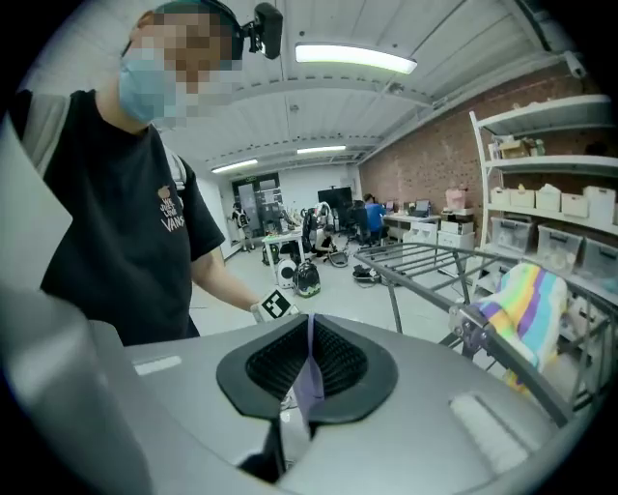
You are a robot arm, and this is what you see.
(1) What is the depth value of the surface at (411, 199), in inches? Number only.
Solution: 111.1
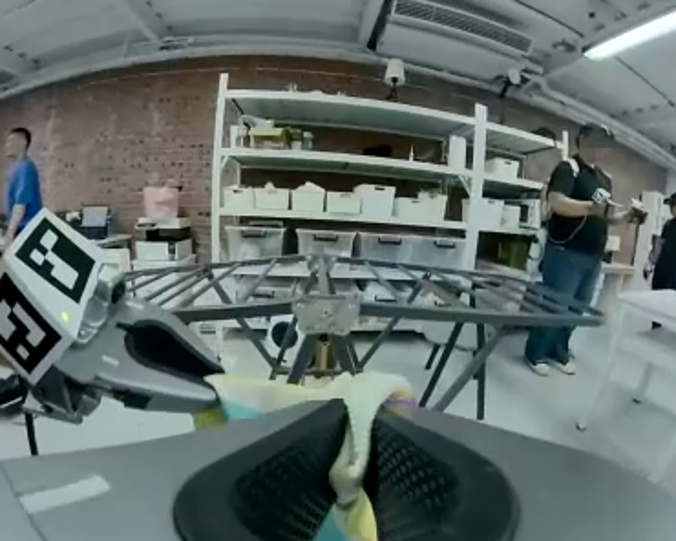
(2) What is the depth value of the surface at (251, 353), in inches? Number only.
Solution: 75.8
